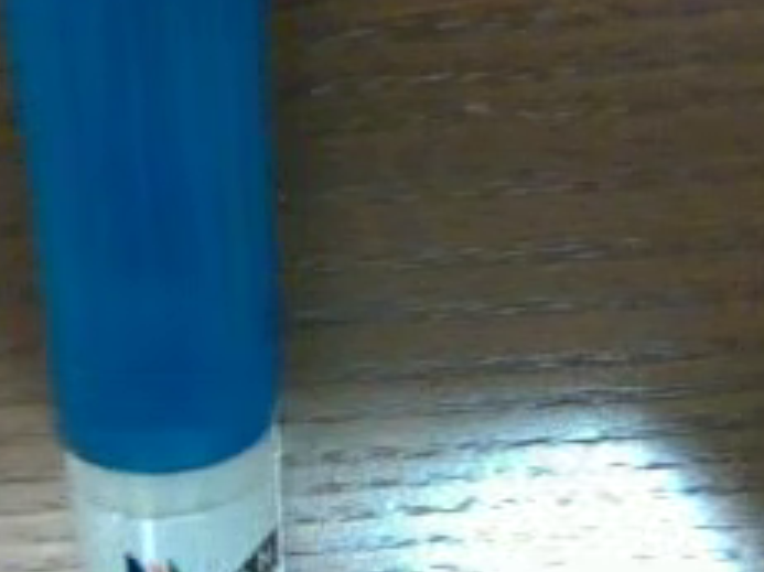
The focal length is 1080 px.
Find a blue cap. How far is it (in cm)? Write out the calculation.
Position in the image: (143, 160)
Edge pixels: (28, 145), (269, 131)
Apparent size = sqrt((269 - 28)^2 + (145 - 131)^2) = 241 px
Actual size: about 1.4 cm
Distance from the camera = focal length * actual size / apparent size = 1080 * 1.4 / 241 = 6.3 cm
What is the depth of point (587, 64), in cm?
6.8
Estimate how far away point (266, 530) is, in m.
0.073
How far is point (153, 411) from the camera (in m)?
0.066
